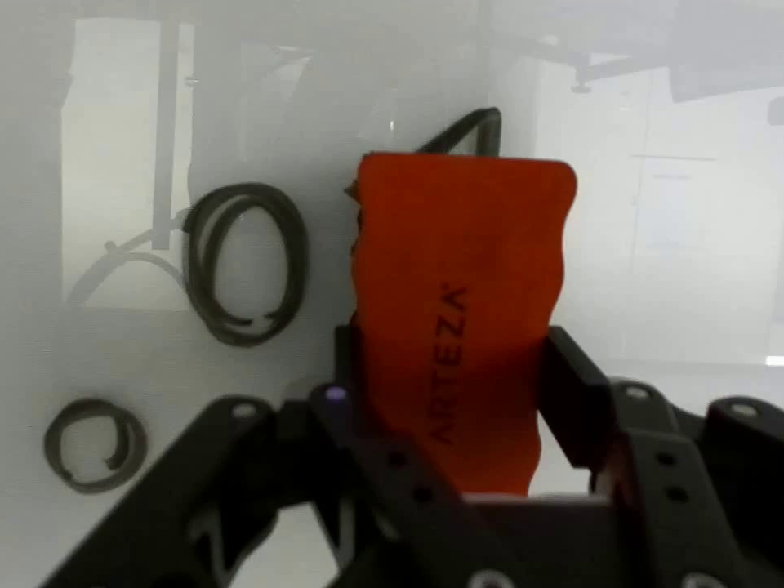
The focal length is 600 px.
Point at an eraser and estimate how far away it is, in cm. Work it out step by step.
Location: (472, 270)
Opposite edges: (355, 317), (547, 328)
Size in the image = sqrt((547 - 355)**2 + (328 - 317)**2) = 192 px
Actual size ~ 5.0 cm
Distance = focal length * actual size / size in the image = 600 * 5.0 / 192 = 15.6 cm
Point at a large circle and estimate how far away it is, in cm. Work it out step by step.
Location: (297, 253)
Opposite edges: (245, 182), (245, 347)
Size in the image = 347 - 182 = 165 px
Actual size ~ 5.3 cm
Distance = focal length * actual size / size in the image = 600 * 5.3 / 165 = 19.3 cm
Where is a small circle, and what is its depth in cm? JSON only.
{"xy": [53, 447], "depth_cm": 20.0}
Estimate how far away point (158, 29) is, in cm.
18.1
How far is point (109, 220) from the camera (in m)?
0.189
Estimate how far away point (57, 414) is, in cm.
19.9
